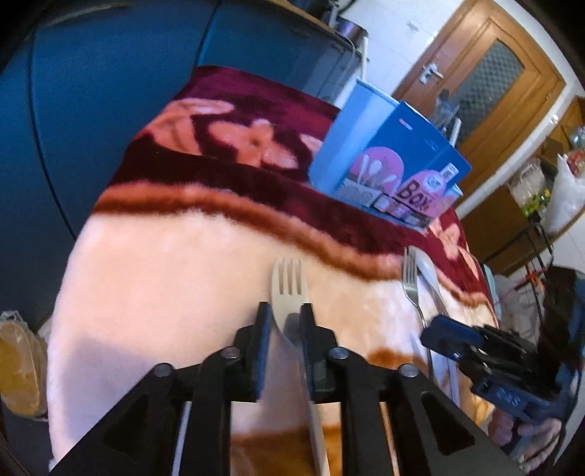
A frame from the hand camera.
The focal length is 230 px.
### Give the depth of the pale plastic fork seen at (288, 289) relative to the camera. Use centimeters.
The depth is 13.9 centimeters.

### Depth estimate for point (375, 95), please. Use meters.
It's about 0.141 meters away.

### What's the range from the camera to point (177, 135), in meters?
I'd estimate 0.187 meters.

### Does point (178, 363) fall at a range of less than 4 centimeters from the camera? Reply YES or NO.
NO

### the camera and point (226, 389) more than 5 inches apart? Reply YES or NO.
NO

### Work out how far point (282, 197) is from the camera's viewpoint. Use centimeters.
18.1 centimeters, roughly.

